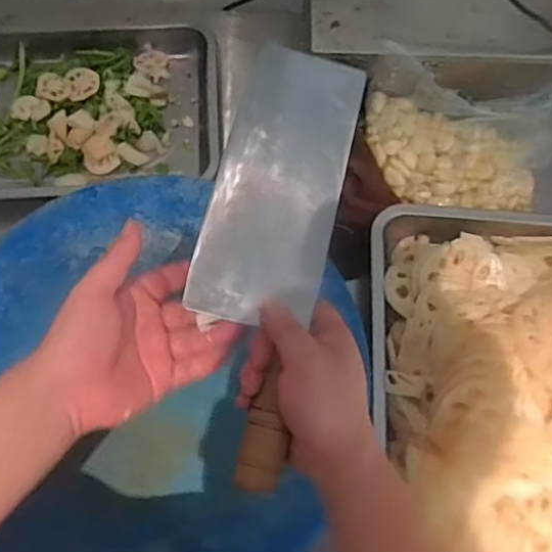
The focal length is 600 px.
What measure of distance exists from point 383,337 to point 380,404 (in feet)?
0.22

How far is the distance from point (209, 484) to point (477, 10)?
575 mm

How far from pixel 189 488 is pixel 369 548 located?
0.756ft

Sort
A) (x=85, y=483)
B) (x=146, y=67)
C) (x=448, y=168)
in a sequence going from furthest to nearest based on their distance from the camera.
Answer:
(x=146, y=67), (x=448, y=168), (x=85, y=483)

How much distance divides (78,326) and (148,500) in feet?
0.75

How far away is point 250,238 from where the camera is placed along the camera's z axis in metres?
0.44

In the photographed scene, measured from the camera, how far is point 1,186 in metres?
0.74

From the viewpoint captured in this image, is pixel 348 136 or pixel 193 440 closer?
pixel 348 136

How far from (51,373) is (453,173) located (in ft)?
1.67

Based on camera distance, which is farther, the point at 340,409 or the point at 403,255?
the point at 403,255

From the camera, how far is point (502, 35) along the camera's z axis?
64.2cm

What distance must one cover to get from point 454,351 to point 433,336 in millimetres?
25

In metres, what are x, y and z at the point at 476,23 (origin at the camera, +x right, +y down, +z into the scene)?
(0.219, -0.277, 0.652)

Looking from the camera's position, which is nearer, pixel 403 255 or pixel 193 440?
pixel 193 440

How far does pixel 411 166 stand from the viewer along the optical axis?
0.70 m

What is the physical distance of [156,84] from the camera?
77.5 centimetres

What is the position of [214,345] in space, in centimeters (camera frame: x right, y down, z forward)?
(-4.6, 5.1, 44.5)

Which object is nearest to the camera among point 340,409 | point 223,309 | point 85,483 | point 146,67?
point 340,409

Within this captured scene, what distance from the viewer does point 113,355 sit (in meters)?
0.40

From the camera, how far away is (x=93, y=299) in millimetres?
386

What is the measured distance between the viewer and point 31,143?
2.418 feet

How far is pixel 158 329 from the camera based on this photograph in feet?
1.44

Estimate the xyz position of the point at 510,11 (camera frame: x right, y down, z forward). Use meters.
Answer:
(0.259, -0.293, 0.662)
